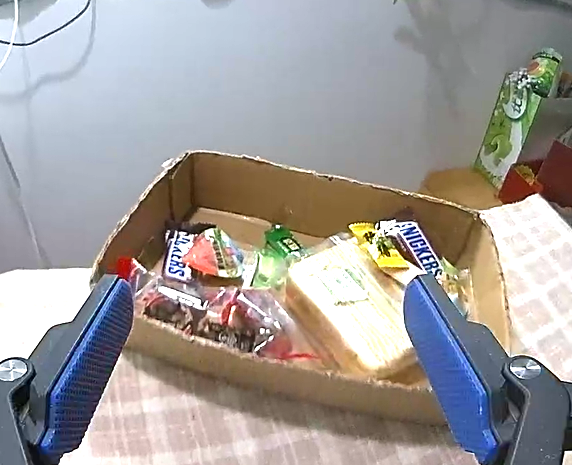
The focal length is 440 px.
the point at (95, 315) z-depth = 9 cm.
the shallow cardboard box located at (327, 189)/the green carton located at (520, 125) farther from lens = The green carton.
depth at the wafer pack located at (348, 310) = 28 cm.
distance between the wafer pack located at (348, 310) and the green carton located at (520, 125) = 73 cm.
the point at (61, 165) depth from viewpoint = 65 cm.
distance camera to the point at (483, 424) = 7 cm.
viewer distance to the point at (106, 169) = 68 cm.
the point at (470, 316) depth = 30 cm.
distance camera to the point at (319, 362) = 28 cm.
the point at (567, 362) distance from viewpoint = 30 cm.
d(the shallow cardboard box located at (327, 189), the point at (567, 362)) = 25 cm.
